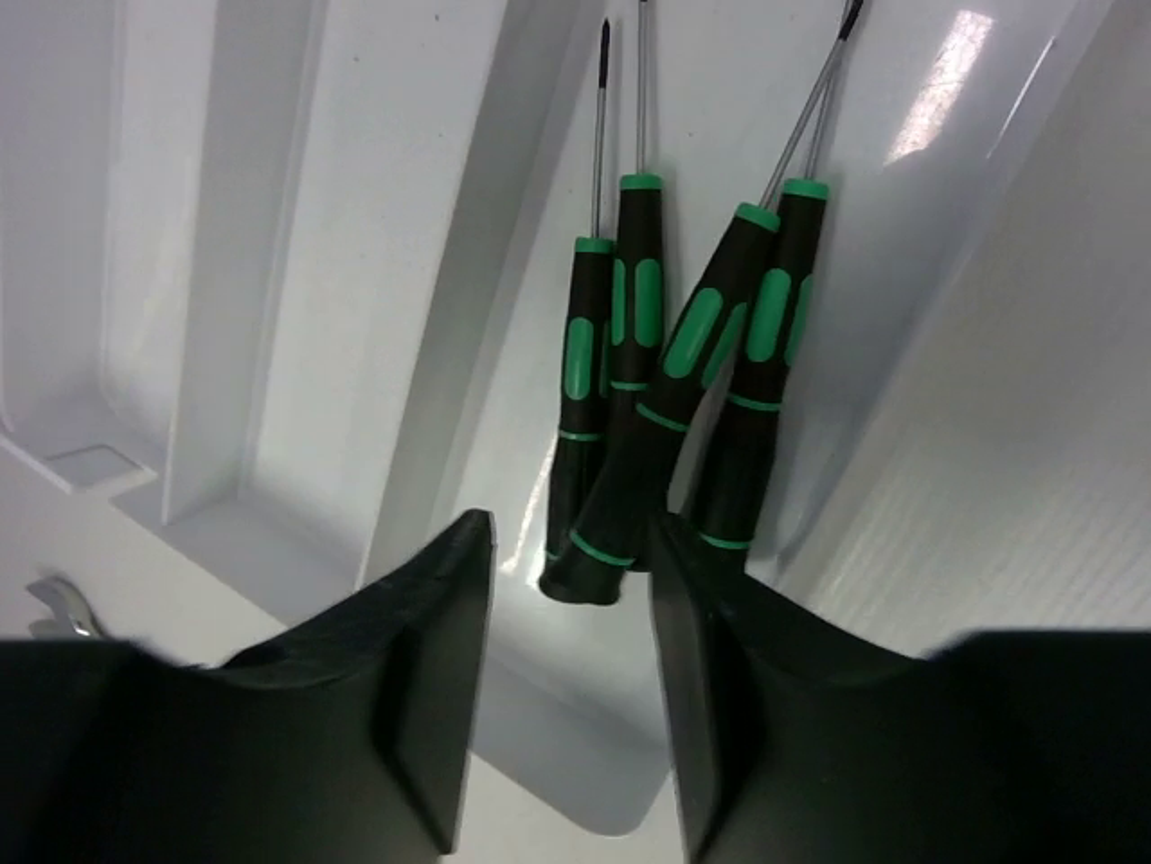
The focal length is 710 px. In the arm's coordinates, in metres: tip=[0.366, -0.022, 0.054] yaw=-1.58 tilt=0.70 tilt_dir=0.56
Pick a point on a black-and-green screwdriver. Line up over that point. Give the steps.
Black-and-green screwdriver: at (729, 495)
Going straight down, the gripper lands at: (609, 493)
Gap right in the image ≈ 0.026 m
Gap up in the image ≈ -0.001 m
Image right, in the arm's axes = (cos(yaw), sin(yaw)) = (cos(-1.58), sin(-1.58)) = (-0.009, -1.000)
Image up, in the arm's axes = (-sin(yaw), cos(yaw)) = (1.000, -0.009)
Move = gap right · image right + gap up · image up = 0.026 · (-0.009, -1.000) + (-0.001) · (1.000, -0.009) = (-0.001, -0.026) m
Goal = tip + move = (0.366, -0.022) + (-0.001, -0.026) = (0.365, -0.048) m
Distance to move = √((-0.001)² + (-0.026)²) = 0.026 m
Lined up before the move (within 0.02 m)? 0.026 ≥ 0.02, so no
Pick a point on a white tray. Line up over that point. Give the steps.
White tray: at (294, 220)
Going straight down, the gripper lands at: (609, 493)
Gap right in the image ≈ -0.117 m
Gap up in the image ≈ 0.064 m
Image right, in the arm's axes = (cos(yaw), sin(yaw)) = (cos(-1.58), sin(-1.58)) = (-0.009, -1.000)
Image up, in the arm's axes = (-sin(yaw), cos(yaw)) = (1.000, -0.009)
Move = gap right · image right + gap up · image up = -0.117 · (-0.009, -1.000) + 0.064 · (1.000, -0.009) = (0.065, 0.116) m
Goal = tip + move = (0.366, -0.022) + (0.065, 0.116) = (0.431, 0.094) m
Distance to move = √(0.065² + 0.116²) = 0.133 m
Lined up before the move (within 0.02 m)? 0.133 ≥ 0.02, so no
